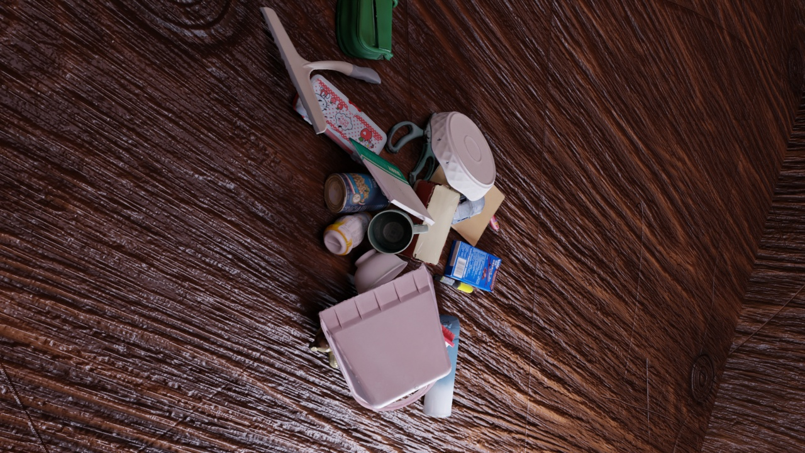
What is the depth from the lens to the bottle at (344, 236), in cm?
109.7
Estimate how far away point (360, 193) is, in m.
1.05
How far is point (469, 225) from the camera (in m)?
1.31
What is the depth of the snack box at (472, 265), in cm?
135.8
